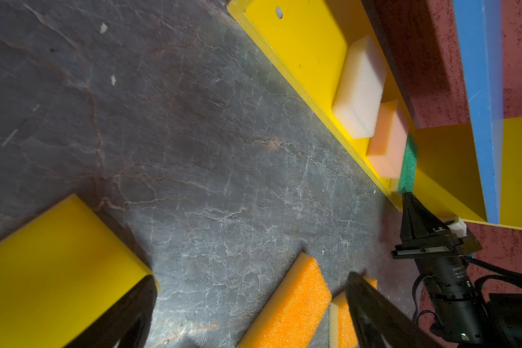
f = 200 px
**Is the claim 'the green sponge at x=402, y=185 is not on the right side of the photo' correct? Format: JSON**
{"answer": "no"}

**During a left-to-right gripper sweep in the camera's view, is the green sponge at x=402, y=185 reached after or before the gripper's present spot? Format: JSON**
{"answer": "after"}

